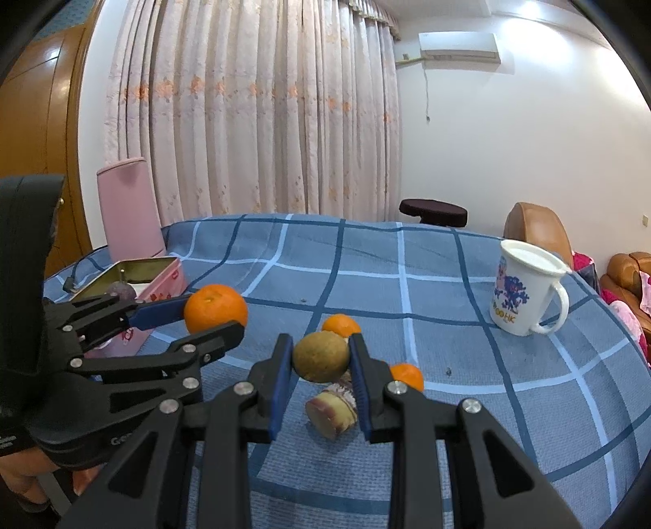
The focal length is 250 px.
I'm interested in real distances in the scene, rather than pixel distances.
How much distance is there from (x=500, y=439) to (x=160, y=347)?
292 millimetres

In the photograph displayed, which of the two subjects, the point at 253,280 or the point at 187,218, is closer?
the point at 253,280

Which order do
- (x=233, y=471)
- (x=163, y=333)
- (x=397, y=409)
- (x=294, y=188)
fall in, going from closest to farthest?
1. (x=233, y=471)
2. (x=397, y=409)
3. (x=163, y=333)
4. (x=294, y=188)

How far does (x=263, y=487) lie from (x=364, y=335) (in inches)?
6.92

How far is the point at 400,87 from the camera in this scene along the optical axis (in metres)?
1.936

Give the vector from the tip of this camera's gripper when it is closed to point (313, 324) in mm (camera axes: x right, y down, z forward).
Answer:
(-6, 14, 144)

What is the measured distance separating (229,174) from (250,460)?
1.342 meters

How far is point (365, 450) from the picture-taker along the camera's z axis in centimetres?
14.0

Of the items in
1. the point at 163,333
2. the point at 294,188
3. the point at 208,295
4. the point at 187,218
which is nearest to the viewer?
the point at 208,295

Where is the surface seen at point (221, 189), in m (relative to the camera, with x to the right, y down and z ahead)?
(-0.501, -0.460, 1.165)

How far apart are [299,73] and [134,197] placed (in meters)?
1.375

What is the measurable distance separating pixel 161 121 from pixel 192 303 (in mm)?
1141

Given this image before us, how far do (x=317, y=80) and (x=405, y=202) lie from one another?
123.9 centimetres

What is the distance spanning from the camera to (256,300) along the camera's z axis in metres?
0.315

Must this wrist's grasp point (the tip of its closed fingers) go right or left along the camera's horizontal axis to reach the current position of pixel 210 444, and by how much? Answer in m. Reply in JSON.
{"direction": "left", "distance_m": 0.028}

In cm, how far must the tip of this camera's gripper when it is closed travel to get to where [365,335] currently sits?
13.4

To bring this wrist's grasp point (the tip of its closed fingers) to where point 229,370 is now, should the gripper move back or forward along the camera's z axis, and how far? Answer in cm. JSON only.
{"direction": "forward", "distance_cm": 7.9}

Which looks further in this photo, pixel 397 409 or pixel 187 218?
pixel 187 218

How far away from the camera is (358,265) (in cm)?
39.3

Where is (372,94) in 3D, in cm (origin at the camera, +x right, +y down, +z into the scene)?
(48.8, -163.7, 172.8)

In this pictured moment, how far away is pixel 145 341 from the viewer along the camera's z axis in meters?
0.234

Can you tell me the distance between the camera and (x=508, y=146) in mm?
1549

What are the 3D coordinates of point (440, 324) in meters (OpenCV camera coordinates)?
(0.143, 0.053, 0.261)

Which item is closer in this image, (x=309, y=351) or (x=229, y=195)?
(x=309, y=351)

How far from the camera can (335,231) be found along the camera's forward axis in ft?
1.426

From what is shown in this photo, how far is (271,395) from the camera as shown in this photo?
7.1 cm

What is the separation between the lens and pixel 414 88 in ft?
6.104
